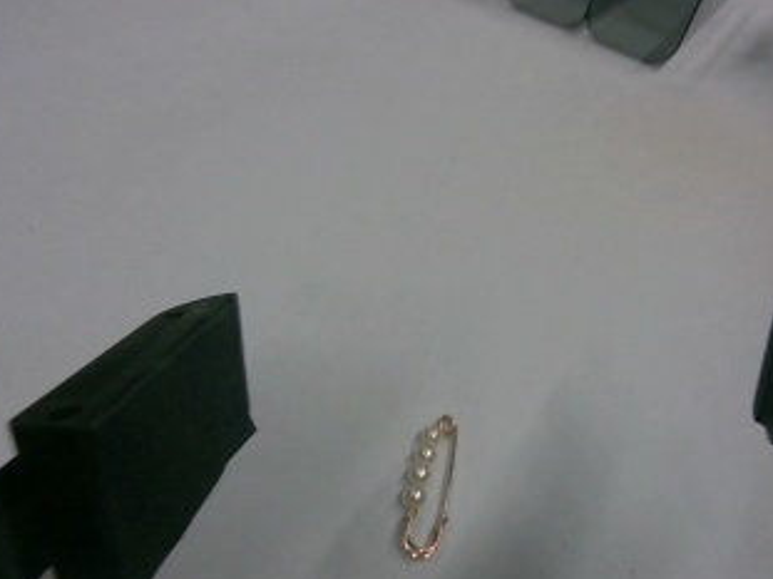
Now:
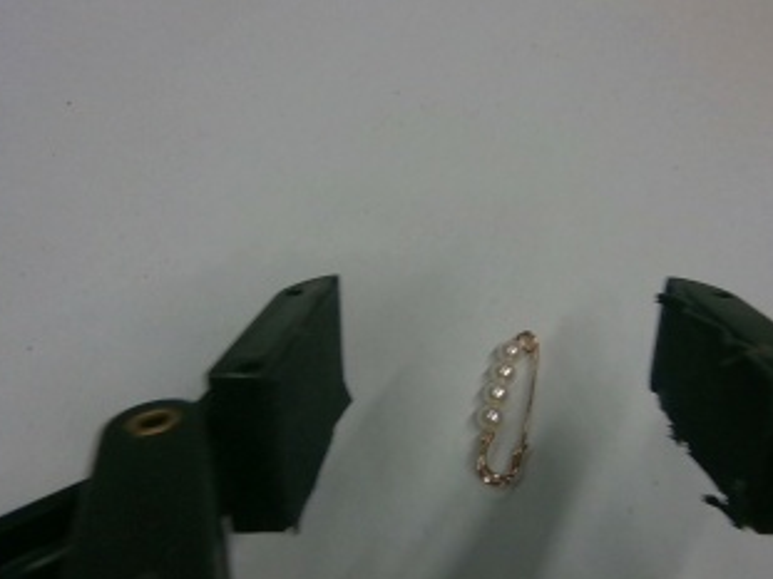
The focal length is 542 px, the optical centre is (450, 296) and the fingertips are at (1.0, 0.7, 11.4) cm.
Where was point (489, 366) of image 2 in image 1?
[413, 449]
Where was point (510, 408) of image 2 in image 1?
[431, 486]
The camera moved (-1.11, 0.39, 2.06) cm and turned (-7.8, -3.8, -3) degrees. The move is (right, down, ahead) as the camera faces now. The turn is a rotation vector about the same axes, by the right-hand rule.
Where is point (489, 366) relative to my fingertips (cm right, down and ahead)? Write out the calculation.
Match in image 1: (413, 449)
Lens distortion: small
With the camera's turn undone = (413, 449) rotated by (7.8, 3.8, 3) degrees = (444, 370)
Parallax in x = 444 - 489 = -45 px
Pixels from centre = 444 - 450 = -6 px
Depth = (focal length * move right - pixels from centre * move ahead) / parallax = (542 * (-1.11) - (-6) * 2.06) / (-45) = (-601.62 - (-12.36)) / (-45) = -589.26 / (-45) = 13.1 cm
Right of the camera = (x - centre x) * depth / focal length = (489 - 450) * 13.1 / 542 = 0.9 cm
Down from the camera = (y - centre y) * depth / focal length = (366 - 296) * 13.1 / 542 = 1.7 cm
From the fingertips = (right, down, depth) - fingertips = (0.9, 1.7, 13.1) - (1.0, 0.7, 11.4) = (-0.1, 1.0, 1.7) cm
Would closing now pinch that exact spot? maybe
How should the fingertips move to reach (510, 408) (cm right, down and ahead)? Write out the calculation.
Match in image 1: (431, 486)
Lens distortion: small
With the camera's turn undone = (431, 486) rotated by (7.8, 3.8, 3) degrees = (459, 406)
Parallax in x = 459 - 510 = -51 px
Pixels from centre = 459 - 450 = 9 px
Depth = (focal length * move right - pixels from centre * move ahead) / parallax = (542 * (-1.11) - 9 * 2.06) / (-51) = (-601.62 - 18.54) / (-51) = -620.16 / (-51) = 12.2 cm
Right of the camera = (x - centre x) * depth / focal length = (510 - 450) * 12.2 / 542 = 1.4 cm
Down from the camera = (y - centre y) * depth / focal length = (408 - 296) * 12.2 / 542 = 2.5 cm
From the fingertips = (right, down, depth) - fingertips = (1.4, 2.5, 12.2) - (1.0, 0.7, 11.4) = (0.4, 1.8, 0.8) cm
Would closing now pinch that exact spot? no
